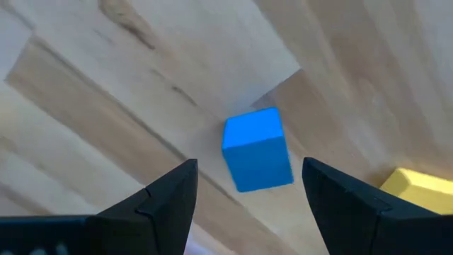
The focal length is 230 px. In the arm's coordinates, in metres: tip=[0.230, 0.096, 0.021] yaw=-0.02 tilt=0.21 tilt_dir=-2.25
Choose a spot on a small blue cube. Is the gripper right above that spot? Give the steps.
Small blue cube: at (253, 145)
Going straight down, the gripper lands at: (252, 165)
Gap right in the image ≈ 0.000 m
Gap up in the image ≈ 0.011 m
Image right, in the arm's axes = (cos(yaw), sin(yaw)) = (cos(-0.02), sin(-0.02)) = (1.000, -0.020)
Image up, in the arm's axes = (-sin(yaw), cos(yaw)) = (0.020, 1.000)
Move = gap right × image right + gap up × image up = 0.000 × (1.000, -0.020) + 0.011 × (0.020, 1.000) = (0.000, 0.011) m
New position = tip + move = (0.230, 0.096) + (0.000, 0.011) = (0.230, 0.107) m
Distance to move = √(0.000² + 0.011²) = 0.011 m
Lined up (within 0.02 m)? 0.011 < 0.02, so yes
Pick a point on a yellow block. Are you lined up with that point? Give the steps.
Yellow block: at (425, 190)
Going straight down, the gripper lands at: (252, 165)
Gap right in the image ≈ 0.102 m
Gap up in the image ≈ -0.027 m
Image right, in the arm's axes = (cos(yaw), sin(yaw)) = (cos(-0.02), sin(-0.02)) = (1.000, -0.020)
Image up, in the arm's axes = (-sin(yaw), cos(yaw)) = (0.020, 1.000)
Move = gap right × image right + gap up × image up = 0.102 × (1.000, -0.020) + (-0.027) × (0.020, 1.000) = (0.101, -0.029) m
New position = tip + move = (0.230, 0.096) + (0.101, -0.029) = (0.331, 0.067) m
Distance to move = √(0.101² + (-0.029)²) = 0.105 m
Lined up (within 0.02 m)? 0.105 ≥ 0.02, so no
